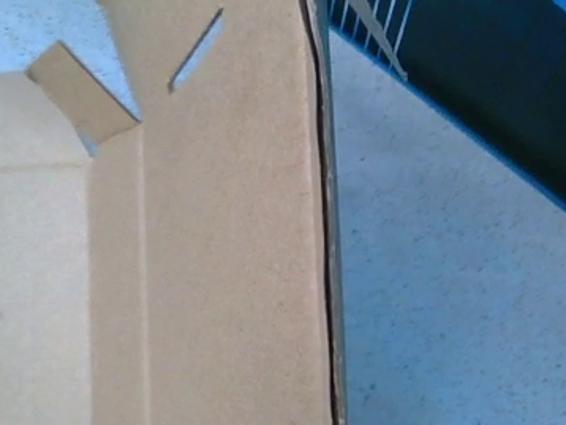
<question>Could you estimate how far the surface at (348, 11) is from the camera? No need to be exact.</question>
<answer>Estimated at 66 centimeters.</answer>
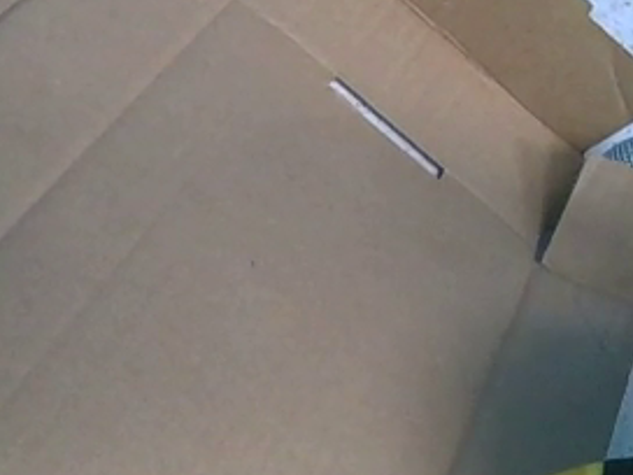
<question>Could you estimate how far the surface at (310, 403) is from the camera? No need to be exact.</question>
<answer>Estimated at 30 centimeters.</answer>
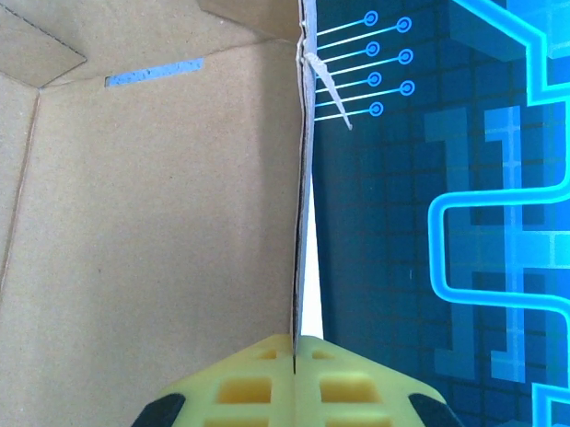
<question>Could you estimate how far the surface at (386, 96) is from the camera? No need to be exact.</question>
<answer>Estimated at 45 centimeters.</answer>
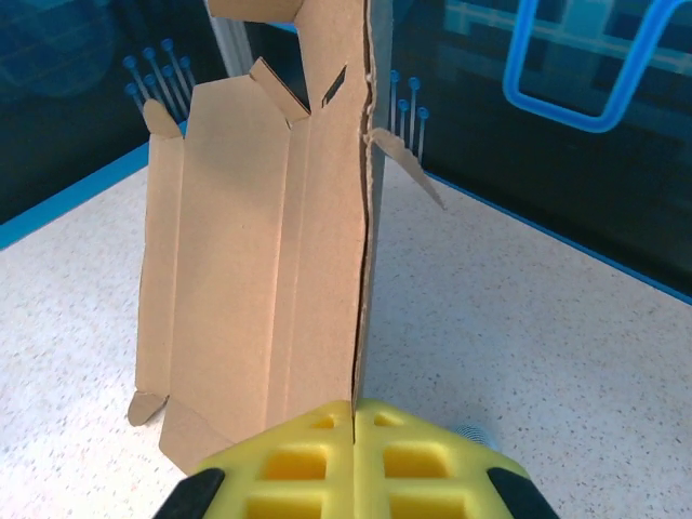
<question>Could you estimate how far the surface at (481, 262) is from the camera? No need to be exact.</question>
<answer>Estimated at 54 centimeters.</answer>
